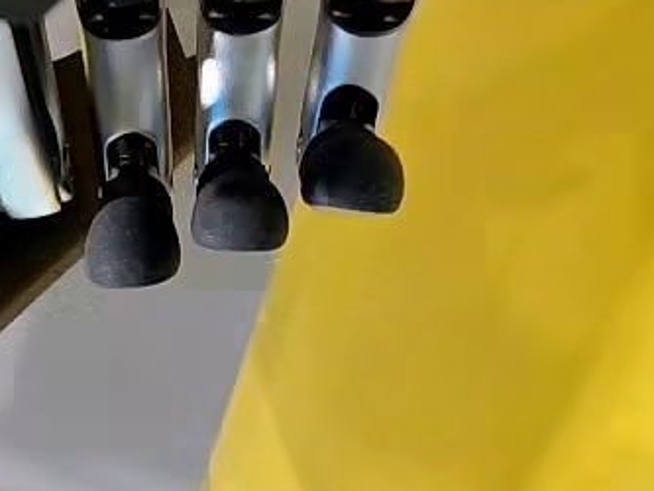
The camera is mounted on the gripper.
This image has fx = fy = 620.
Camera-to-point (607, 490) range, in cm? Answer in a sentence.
Point (607, 490) sits 20.8 cm from the camera.
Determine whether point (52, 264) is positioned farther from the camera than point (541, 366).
No.
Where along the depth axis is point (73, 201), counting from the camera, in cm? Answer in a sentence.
The distance between the lens and point (73, 201) is 12.3 cm.
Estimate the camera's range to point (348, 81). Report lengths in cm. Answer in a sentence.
Looking through the camera, point (348, 81) is about 12.9 cm away.
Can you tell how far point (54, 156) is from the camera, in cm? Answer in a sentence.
By my estimate, point (54, 156) is 10.6 cm from the camera.
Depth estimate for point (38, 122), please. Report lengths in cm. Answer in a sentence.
Point (38, 122) is at a depth of 9.8 cm.
